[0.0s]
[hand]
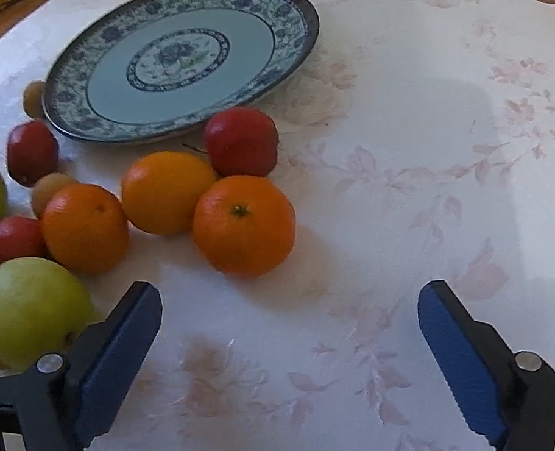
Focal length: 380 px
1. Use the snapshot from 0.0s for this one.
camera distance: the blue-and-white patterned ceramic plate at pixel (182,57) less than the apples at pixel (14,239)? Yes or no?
No.
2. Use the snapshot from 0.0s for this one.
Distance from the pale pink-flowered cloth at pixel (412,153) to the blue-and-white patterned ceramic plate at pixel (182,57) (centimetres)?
14.7
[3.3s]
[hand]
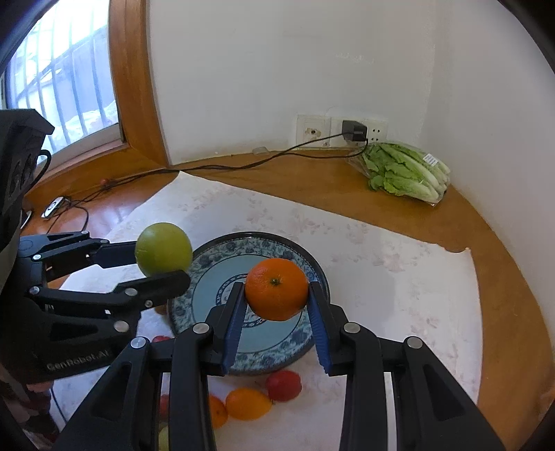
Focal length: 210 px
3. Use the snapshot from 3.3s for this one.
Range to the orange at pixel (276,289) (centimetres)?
10.2
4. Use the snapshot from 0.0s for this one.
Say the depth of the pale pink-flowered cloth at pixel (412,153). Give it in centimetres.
15.8
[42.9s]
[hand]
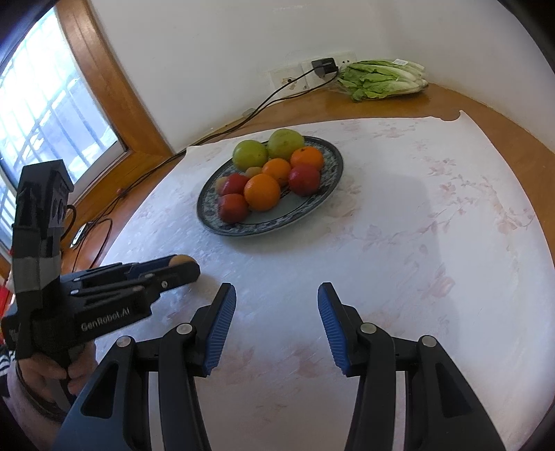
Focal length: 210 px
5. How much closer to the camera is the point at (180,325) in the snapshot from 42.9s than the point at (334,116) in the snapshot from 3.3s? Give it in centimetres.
39.5
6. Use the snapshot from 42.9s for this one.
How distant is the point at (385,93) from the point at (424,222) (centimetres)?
35.0
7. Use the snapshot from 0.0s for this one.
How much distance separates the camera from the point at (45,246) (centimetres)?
13.3
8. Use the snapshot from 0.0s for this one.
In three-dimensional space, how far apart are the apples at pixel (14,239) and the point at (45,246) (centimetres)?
1.4
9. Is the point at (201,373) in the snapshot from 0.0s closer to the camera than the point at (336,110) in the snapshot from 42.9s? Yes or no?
Yes.
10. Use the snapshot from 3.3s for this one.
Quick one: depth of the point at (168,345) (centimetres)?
6.9
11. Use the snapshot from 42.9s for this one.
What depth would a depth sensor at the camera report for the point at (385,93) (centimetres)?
32.5
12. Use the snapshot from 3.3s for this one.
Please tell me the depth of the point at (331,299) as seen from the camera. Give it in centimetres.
22.7
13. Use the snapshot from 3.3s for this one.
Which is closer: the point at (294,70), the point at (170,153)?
point at (294,70)
